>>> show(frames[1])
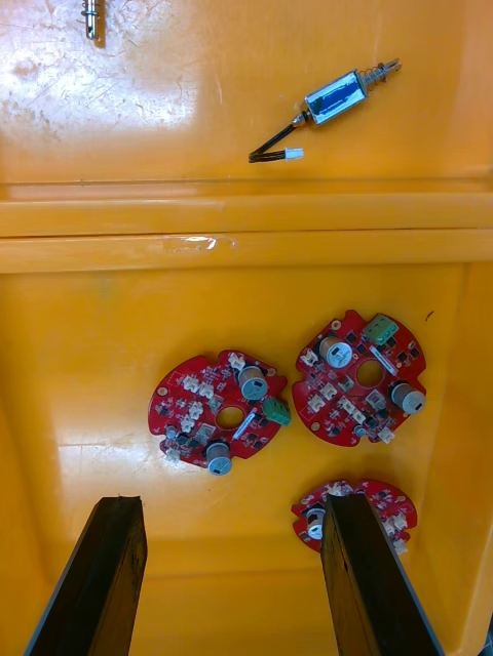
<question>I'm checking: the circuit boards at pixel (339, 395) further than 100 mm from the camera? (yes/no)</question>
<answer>Yes.</answer>
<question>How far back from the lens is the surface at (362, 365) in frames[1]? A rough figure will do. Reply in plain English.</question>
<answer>Relative to the camera, the surface at (362, 365) in frames[1] sits at a depth of 262 mm.</answer>
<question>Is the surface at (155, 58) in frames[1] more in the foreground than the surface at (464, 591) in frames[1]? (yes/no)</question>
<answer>Yes.</answer>
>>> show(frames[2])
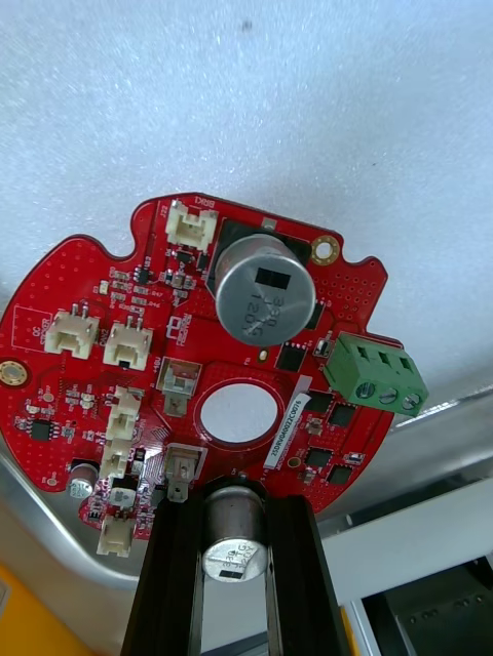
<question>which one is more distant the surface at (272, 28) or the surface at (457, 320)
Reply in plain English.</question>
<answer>In this photo, of the surface at (272, 28) and the surface at (457, 320), the more distant one is the surface at (457, 320).</answer>
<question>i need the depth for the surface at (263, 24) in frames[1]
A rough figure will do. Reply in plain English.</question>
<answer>The surface at (263, 24) in frames[1] sits 202 mm from the camera.</answer>
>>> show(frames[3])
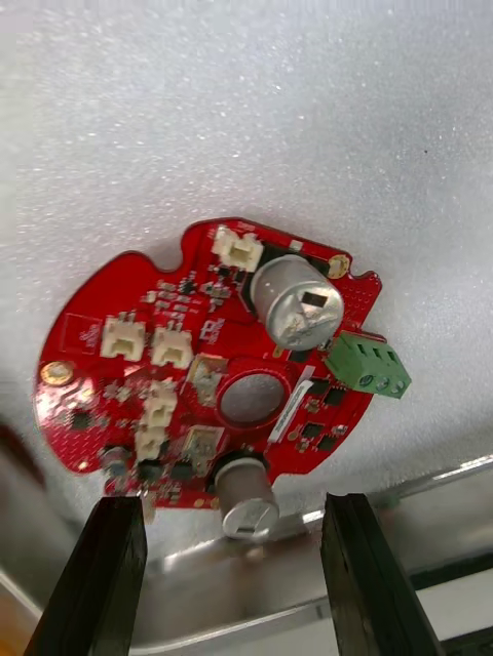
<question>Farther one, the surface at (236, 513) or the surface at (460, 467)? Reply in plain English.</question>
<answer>As for the surface at (236, 513) and the surface at (460, 467), the farther away is the surface at (460, 467).</answer>
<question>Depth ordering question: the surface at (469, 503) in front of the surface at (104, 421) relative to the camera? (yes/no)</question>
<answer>No.</answer>
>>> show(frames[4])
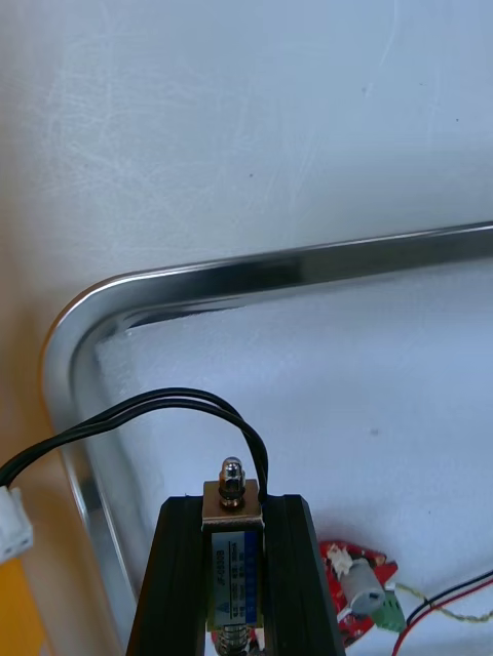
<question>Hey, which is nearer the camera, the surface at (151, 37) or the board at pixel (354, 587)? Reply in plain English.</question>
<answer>Of the surface at (151, 37) and the board at pixel (354, 587), nearest the camera position is the surface at (151, 37).</answer>
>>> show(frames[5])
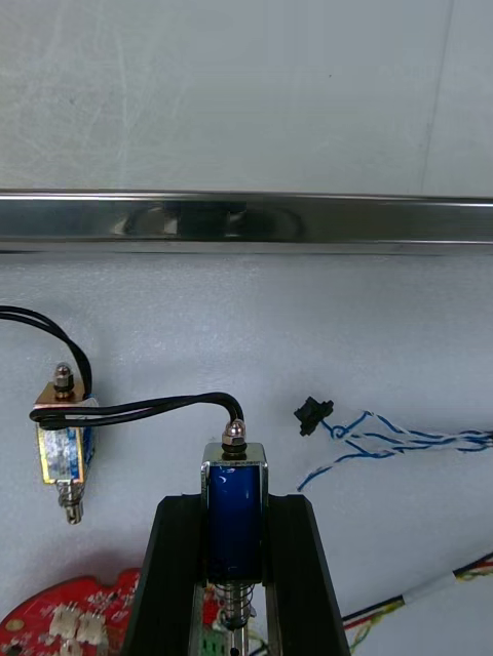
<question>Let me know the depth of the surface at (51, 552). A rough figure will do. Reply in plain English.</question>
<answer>The surface at (51, 552) sits 155 mm from the camera.</answer>
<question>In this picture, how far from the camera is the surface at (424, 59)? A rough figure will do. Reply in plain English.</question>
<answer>The camera is separated from the surface at (424, 59) by 119 mm.</answer>
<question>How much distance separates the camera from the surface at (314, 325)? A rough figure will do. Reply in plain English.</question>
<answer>Looking through the camera, the surface at (314, 325) is about 138 mm away.</answer>
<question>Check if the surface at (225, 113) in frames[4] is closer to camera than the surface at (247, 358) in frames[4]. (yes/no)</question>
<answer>Yes.</answer>
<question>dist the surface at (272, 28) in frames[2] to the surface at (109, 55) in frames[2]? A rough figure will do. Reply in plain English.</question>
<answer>The distance separating the surface at (272, 28) in frames[2] and the surface at (109, 55) in frames[2] is roughly 44 mm.</answer>
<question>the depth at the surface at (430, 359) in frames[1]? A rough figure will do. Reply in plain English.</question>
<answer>The distance from the camera to the surface at (430, 359) in frames[1] is 269 mm.</answer>
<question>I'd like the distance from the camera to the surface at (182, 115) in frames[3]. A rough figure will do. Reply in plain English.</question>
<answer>The z-distance from the camera to the surface at (182, 115) in frames[3] is 85 mm.</answer>
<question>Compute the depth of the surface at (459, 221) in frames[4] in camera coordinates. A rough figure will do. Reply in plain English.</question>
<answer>The distance from the camera to the surface at (459, 221) in frames[4] is 157 mm.</answer>
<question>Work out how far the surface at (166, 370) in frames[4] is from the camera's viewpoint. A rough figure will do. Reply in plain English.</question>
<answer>The z-distance from the camera to the surface at (166, 370) in frames[4] is 164 mm.</answer>
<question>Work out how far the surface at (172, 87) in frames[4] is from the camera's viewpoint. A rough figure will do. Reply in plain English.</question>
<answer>The depth of the surface at (172, 87) in frames[4] is 138 mm.</answer>
